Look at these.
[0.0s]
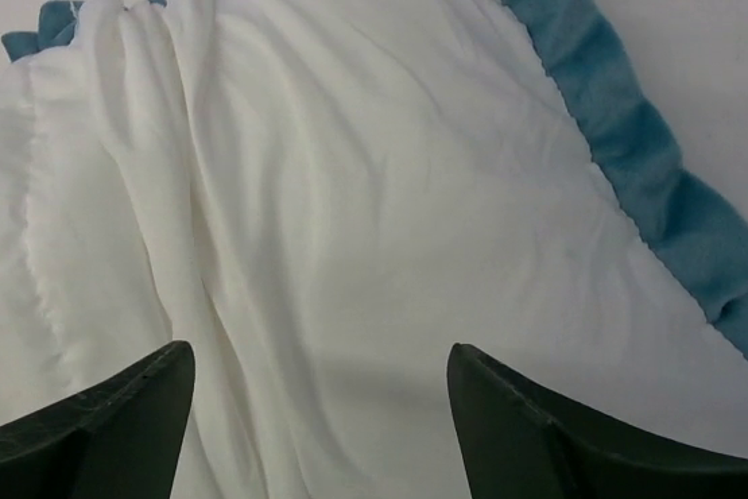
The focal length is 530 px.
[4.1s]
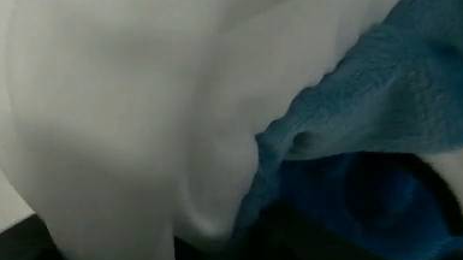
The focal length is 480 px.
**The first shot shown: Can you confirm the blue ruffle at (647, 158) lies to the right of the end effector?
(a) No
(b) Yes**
b

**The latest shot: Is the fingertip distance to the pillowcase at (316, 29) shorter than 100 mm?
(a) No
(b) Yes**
b

